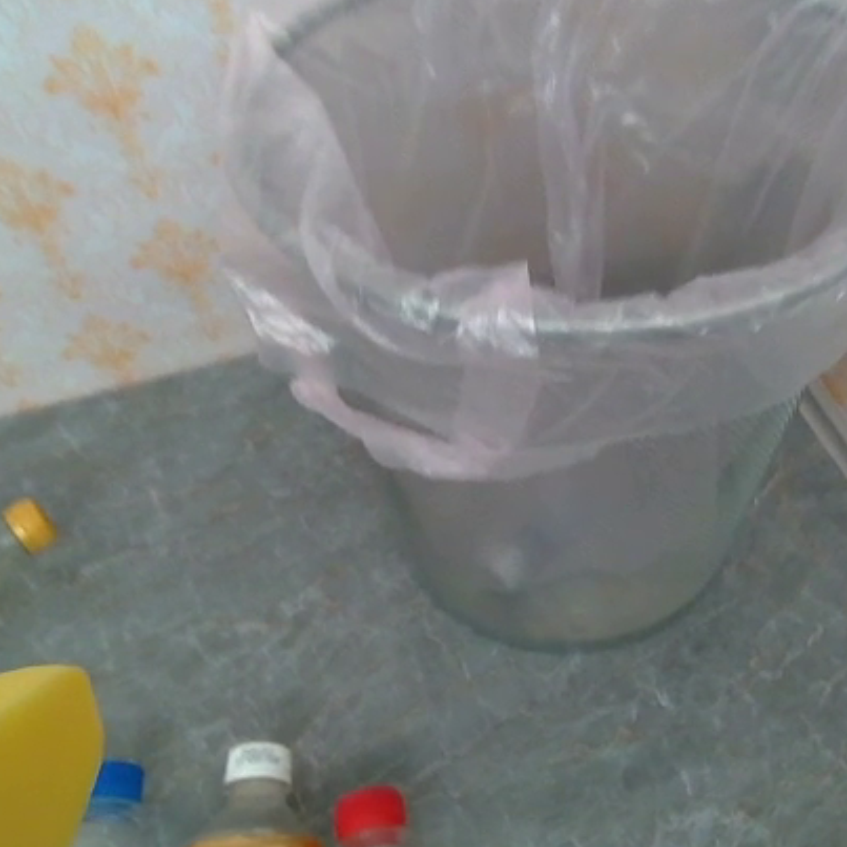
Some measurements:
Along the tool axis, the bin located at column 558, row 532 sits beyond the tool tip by 21.8 cm.
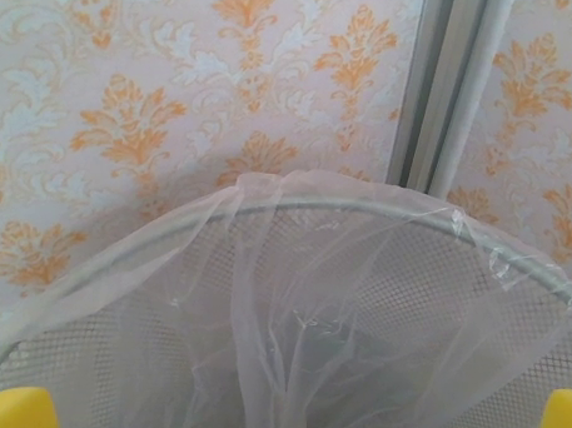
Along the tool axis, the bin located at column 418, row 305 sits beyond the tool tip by 14.2 cm.
